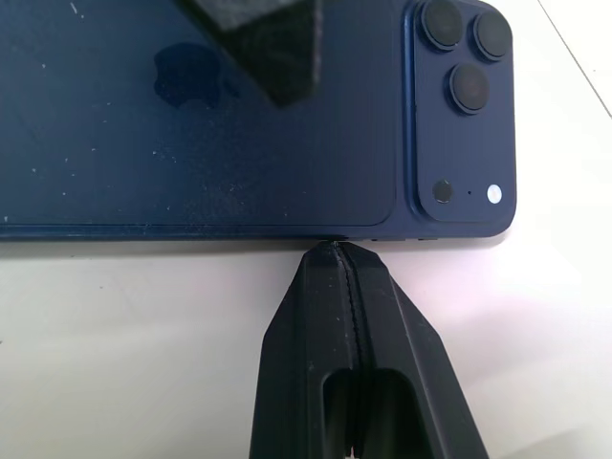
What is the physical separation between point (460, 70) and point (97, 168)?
4.01 inches

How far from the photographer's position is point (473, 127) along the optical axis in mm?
115

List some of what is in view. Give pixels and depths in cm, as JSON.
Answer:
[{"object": "phone", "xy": [190, 124], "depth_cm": 8.6}]

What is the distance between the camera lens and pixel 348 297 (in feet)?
0.226

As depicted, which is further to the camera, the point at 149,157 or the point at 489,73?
the point at 489,73

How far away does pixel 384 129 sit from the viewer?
0.348 ft

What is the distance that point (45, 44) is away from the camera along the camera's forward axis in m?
0.079

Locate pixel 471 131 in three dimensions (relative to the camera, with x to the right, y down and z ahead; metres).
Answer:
(0.052, -0.030, 0.114)

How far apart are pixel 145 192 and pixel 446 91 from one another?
0.089 meters

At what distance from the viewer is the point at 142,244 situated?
0.289ft

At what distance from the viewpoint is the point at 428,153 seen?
0.355ft

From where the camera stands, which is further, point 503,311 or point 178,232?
point 503,311

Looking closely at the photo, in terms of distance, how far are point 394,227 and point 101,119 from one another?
7.5 cm

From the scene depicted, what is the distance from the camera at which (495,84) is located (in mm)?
118

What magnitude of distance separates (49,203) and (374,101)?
0.083 metres

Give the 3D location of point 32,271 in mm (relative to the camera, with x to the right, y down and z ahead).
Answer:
(-59, 9, 82)

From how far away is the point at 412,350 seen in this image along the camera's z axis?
0.060 m
